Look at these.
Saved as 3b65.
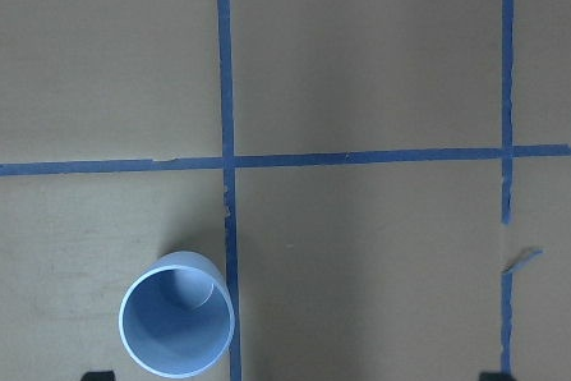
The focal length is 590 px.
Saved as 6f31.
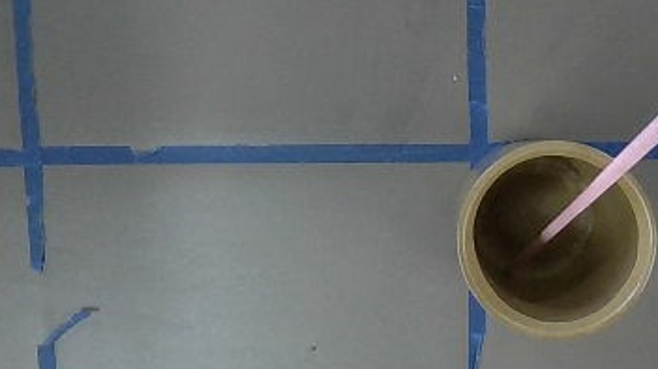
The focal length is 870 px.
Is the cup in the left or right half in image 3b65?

left

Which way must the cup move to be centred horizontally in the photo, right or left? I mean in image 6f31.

left

